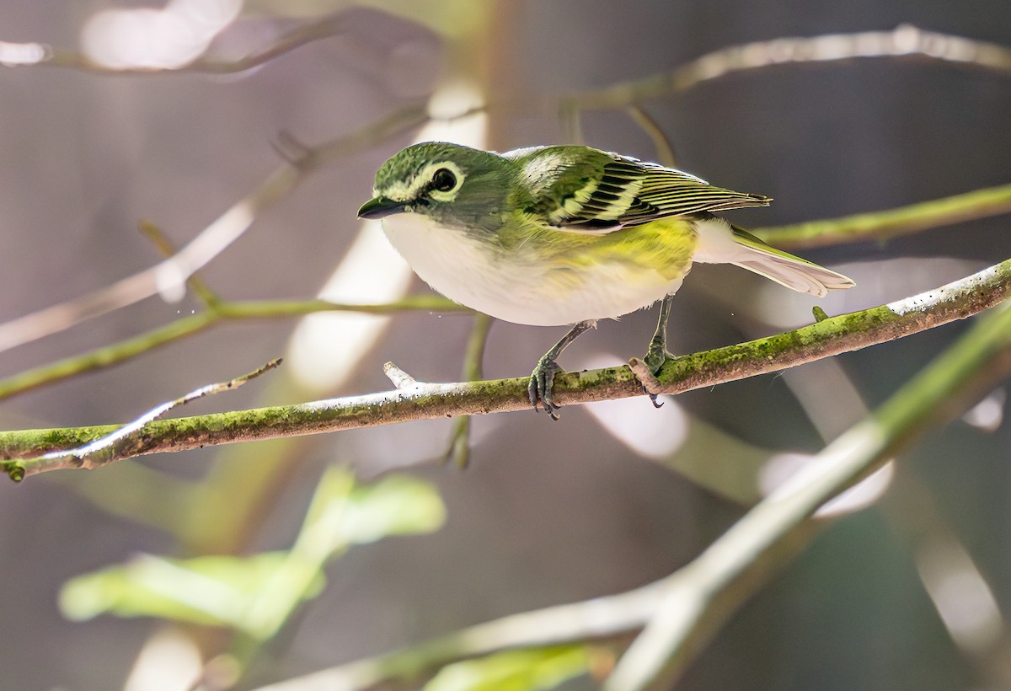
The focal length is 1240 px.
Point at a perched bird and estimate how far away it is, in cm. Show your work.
Location: (564, 235)
Opposite edges: (358, 211), (851, 283)
Size in the image = sqrt((851 - 358)^2 + (283 - 211)^2) = 498 px
Physical size ≈ 12.3 cm
Depth = focal length * physical size / size in the image = 1240 * 12.3 / 498 = 30.6 cm
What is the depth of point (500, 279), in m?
0.290
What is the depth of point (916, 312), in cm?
28.9
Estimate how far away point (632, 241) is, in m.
0.315
